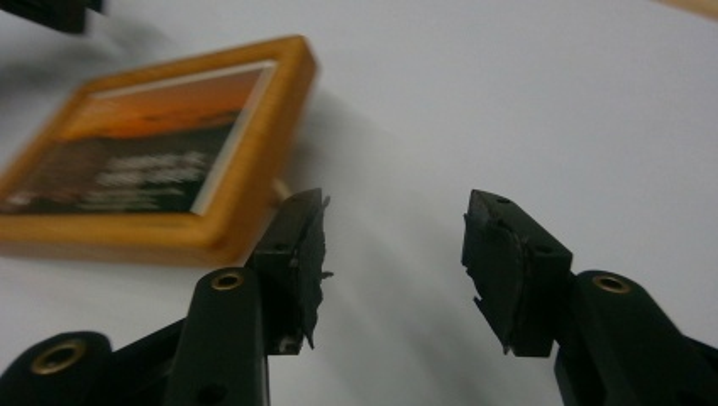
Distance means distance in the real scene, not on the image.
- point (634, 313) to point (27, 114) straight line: 359 millimetres
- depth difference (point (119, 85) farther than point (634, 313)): 160 millimetres
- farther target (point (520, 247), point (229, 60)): Point (229, 60)
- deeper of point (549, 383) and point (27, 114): Point (27, 114)
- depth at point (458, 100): 234 millimetres
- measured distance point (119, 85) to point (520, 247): 243 millimetres
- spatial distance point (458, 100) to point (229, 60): 138 millimetres
